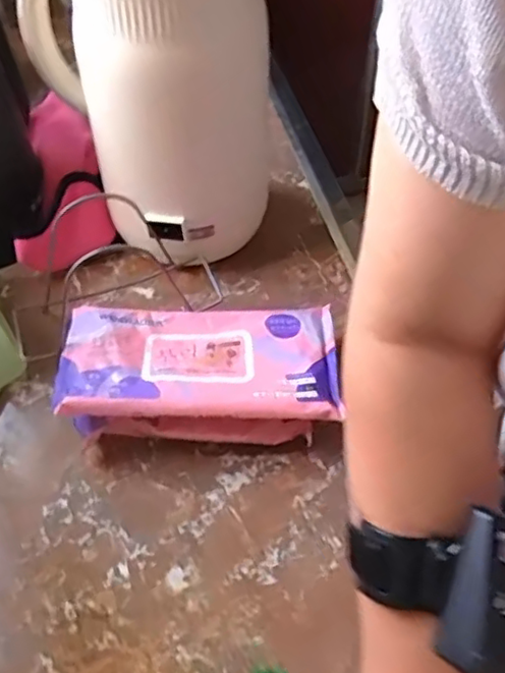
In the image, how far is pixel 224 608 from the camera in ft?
1.435

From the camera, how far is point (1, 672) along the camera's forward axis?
41.3 cm

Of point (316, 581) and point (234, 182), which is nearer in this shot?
point (316, 581)

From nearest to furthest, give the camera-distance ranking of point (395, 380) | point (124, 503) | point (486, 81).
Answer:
point (486, 81), point (395, 380), point (124, 503)

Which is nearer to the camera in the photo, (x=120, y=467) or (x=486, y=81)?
(x=486, y=81)

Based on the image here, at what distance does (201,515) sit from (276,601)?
7.7 centimetres

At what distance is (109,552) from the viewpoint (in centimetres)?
46.0

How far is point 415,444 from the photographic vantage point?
0.324 m

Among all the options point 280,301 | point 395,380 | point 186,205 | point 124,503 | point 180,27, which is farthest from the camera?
point 280,301

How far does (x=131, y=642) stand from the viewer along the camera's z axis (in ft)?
1.391

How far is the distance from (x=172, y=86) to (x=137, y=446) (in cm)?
27.2

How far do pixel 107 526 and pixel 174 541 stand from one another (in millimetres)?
51

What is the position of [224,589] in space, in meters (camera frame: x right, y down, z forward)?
(-0.020, 0.169, 0.444)

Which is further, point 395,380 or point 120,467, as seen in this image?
point 120,467

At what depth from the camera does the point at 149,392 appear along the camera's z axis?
464 mm

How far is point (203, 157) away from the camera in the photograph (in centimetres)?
51.0

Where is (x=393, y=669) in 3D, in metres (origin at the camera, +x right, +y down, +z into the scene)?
(0.068, 0.163, 0.333)

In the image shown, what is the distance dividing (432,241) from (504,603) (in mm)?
161

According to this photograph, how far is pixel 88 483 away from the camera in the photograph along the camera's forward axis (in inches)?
19.20

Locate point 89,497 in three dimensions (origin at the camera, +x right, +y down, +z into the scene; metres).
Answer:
(-0.123, 0.119, 0.481)

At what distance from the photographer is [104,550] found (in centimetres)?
46.1

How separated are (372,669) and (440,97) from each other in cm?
27.4

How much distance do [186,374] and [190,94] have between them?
8.20 inches
